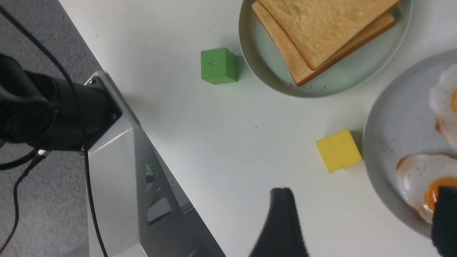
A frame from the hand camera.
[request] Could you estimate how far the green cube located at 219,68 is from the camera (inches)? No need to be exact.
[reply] 15
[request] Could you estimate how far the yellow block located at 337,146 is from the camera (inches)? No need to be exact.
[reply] 13
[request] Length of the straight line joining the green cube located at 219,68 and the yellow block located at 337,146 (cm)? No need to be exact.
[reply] 16
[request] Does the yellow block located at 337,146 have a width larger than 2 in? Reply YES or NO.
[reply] NO
